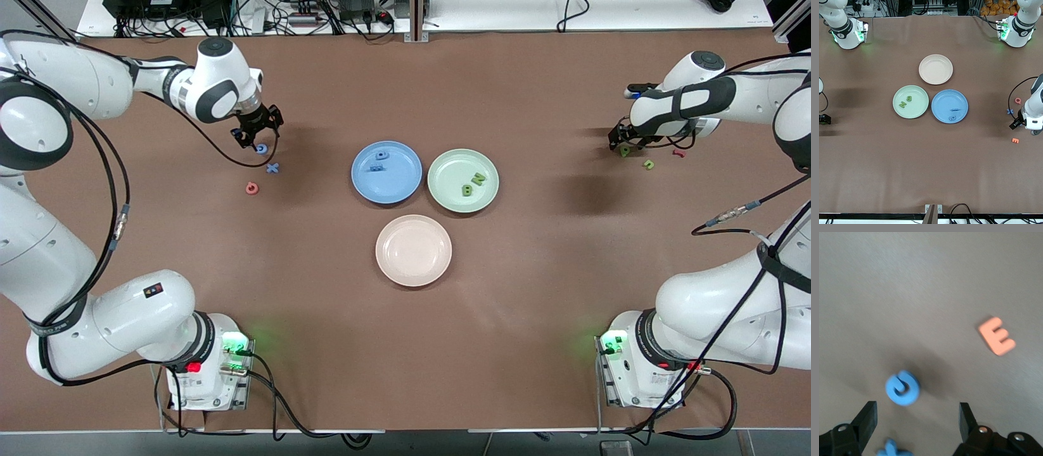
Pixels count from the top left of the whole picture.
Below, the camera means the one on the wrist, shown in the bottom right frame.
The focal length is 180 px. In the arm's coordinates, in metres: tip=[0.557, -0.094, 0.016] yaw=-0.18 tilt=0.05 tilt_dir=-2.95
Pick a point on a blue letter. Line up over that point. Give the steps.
Blue letter: at (902, 388)
Where the gripper would land: (920, 404)
Error right in the picture ~ -0.016 m
Error up in the picture ~ 0.020 m
Picture right, in the arm's axes = (cos(yaw), sin(yaw)) = (cos(-0.18), sin(-0.18)) = (0.984, -0.179)
Picture up, in the arm's axes = (-sin(yaw), cos(yaw)) = (0.179, 0.984)
Move = error right * picture right + error up * picture up = -0.016 * (0.984, -0.179) + 0.020 * (0.179, 0.984) = (-0.012, 0.023) m
Goal = tip + move = (0.557, -0.094) + (-0.012, 0.023) = (0.545, -0.071) m
Length of the move = sqrt((-0.012)**2 + 0.023**2) = 0.026 m
Lined up before the move (within 0.02 m)? 0.026 >= 0.02, so no
